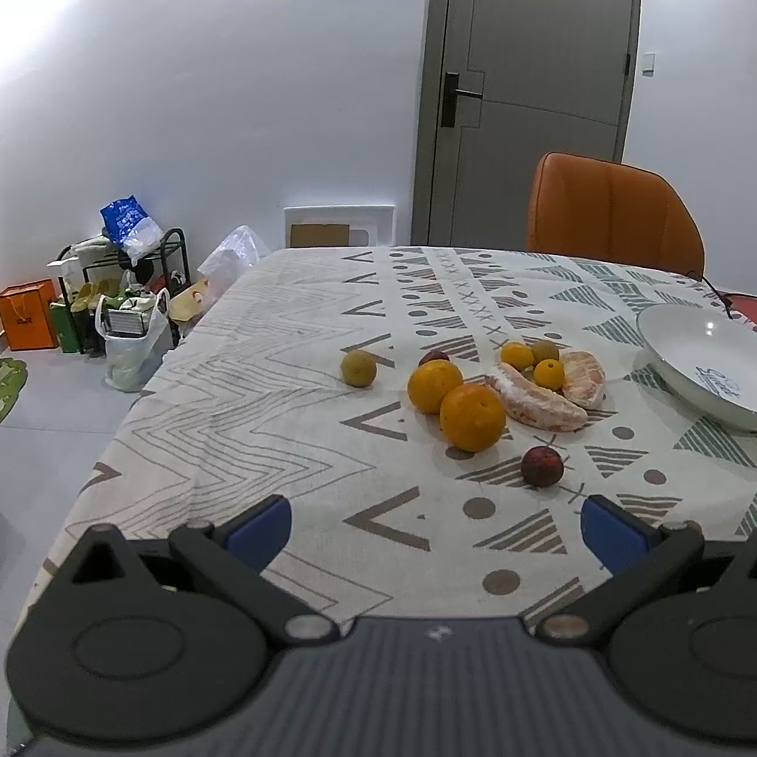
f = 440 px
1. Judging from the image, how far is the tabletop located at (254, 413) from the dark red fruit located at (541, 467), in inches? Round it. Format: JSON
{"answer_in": 8}
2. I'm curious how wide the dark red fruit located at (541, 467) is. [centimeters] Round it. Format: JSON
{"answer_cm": 3}
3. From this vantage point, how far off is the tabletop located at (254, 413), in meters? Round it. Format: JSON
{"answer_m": 0.29}
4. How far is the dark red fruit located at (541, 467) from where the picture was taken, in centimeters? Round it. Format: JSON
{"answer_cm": 25}
